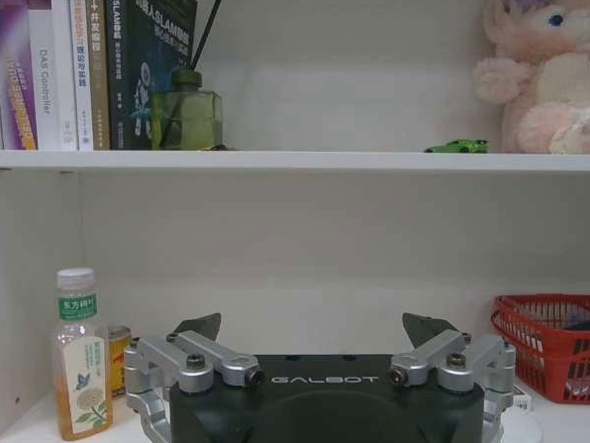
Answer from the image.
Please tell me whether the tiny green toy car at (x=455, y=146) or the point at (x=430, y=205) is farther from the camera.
the point at (x=430, y=205)
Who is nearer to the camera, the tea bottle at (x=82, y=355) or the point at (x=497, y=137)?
the tea bottle at (x=82, y=355)
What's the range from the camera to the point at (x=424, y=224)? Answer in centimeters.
68.8cm
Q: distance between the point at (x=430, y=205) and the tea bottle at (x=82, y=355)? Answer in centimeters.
57.1cm
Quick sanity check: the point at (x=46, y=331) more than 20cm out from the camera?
yes
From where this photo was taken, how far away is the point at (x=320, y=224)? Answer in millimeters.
682mm
